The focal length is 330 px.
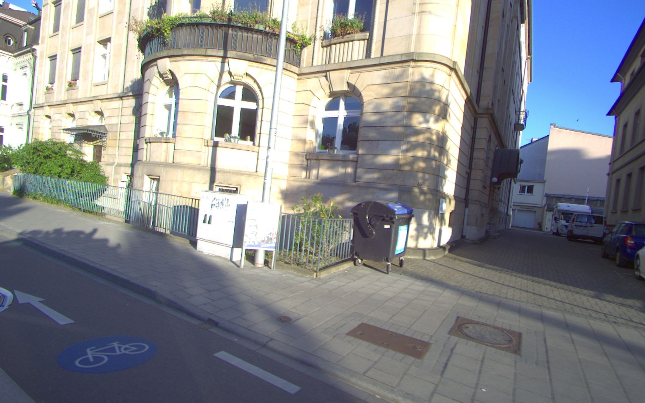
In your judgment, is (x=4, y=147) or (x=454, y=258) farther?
(x=4, y=147)

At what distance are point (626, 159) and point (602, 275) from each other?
16864 mm

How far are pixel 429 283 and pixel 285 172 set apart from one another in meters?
6.37

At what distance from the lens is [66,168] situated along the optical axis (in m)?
14.3

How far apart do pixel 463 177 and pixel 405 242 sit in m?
6.45

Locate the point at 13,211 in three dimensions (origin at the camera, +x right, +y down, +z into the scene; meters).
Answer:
(-10.18, 0.04, 10.87)

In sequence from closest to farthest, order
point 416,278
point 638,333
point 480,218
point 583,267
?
point 638,333, point 416,278, point 583,267, point 480,218

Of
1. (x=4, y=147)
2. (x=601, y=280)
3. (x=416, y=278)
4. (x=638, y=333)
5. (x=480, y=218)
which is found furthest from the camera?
(x=4, y=147)

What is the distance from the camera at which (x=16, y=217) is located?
9.94m

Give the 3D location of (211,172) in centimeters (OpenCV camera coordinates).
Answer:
(-356, -117, 1052)

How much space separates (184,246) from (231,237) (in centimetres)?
177

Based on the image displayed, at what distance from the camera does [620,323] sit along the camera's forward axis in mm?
5234

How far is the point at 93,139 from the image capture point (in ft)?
63.8

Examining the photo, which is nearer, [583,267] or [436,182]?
[436,182]

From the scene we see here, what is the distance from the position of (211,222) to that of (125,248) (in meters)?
1.89

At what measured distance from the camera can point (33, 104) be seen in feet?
78.1

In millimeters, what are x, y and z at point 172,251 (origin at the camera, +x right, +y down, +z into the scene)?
(-3369, 865, 7352)

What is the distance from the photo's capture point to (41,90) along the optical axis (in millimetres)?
23223

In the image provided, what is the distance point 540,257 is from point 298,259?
8898 millimetres

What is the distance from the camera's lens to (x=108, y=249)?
6935 mm

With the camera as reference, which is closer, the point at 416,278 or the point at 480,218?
the point at 416,278

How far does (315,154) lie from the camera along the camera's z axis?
1117 centimetres

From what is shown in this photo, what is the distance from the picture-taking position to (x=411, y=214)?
25.0ft
